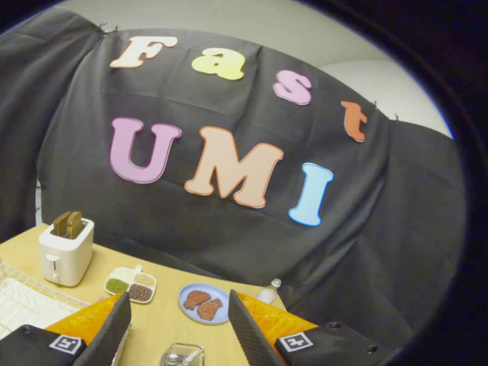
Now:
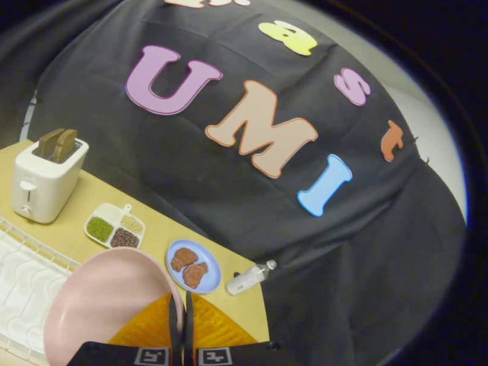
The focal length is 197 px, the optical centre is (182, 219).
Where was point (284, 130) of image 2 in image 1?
[250, 160]
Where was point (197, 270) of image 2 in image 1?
[211, 306]
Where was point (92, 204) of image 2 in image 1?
[107, 269]
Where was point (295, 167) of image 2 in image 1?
[275, 190]
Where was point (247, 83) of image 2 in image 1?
[202, 131]
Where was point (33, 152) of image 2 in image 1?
[51, 232]
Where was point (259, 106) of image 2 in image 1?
[221, 149]
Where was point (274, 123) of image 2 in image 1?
[239, 158]
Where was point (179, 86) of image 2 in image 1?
[151, 152]
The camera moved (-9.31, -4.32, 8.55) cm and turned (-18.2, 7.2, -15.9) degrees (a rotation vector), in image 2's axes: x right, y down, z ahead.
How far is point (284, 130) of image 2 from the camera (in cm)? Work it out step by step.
Same point in image 1: (250, 160)
Lens distortion: too large to triangulate
Depth ~ 60.7 cm
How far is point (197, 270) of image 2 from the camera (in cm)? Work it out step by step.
Same point in image 1: (211, 306)
Lens distortion: too large to triangulate
Depth ~ 60.0 cm
